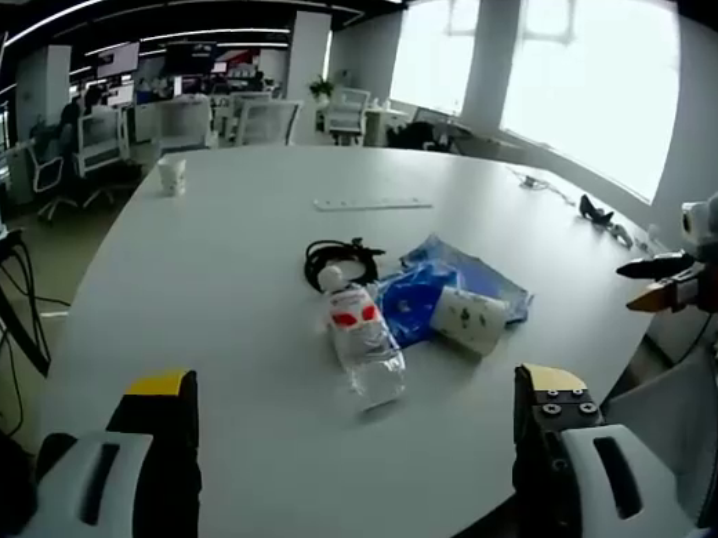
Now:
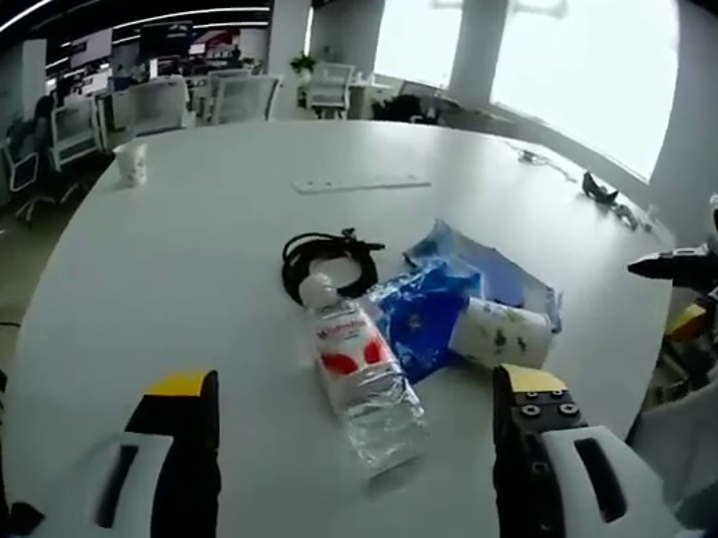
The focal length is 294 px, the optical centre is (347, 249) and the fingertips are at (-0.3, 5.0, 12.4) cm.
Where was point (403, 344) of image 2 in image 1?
[394, 320]
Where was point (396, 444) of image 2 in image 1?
[386, 388]
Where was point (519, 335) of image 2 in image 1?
[481, 313]
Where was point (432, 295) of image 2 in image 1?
[417, 286]
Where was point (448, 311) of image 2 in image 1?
[429, 299]
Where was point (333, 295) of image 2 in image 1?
[343, 282]
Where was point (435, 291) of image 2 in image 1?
[420, 283]
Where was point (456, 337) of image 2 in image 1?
[434, 317]
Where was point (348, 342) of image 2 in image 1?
[352, 306]
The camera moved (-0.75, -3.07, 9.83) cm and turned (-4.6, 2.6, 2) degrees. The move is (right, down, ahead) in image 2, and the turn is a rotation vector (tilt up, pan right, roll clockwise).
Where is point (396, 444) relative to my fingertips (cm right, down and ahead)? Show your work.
Match in image 1: (386, 388)
Lens distortion: too large to triangulate
Depth: about 17.7 cm
Right of the camera: about 3.6 cm
Down from the camera: about 14.2 cm
Offset = (right, down, depth) - fingertips = (3.6, 14.2, 17.7) - (-0.3, 5.0, 12.4) = (3.9, 9.2, 5.3) cm
If I closed now, would that point be between the fingertips? no
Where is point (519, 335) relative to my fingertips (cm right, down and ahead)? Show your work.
Match in image 1: (481, 313)
Lens distortion: too large to triangulate
Depth: about 20.6 cm
Right of the camera: about 14.3 cm
Down from the camera: about 7.2 cm
Offset = (right, down, depth) - fingertips = (14.3, 7.2, 20.6) - (-0.3, 5.0, 12.4) = (14.6, 2.2, 8.2) cm
If I closed now, would that point be between the fingertips? no
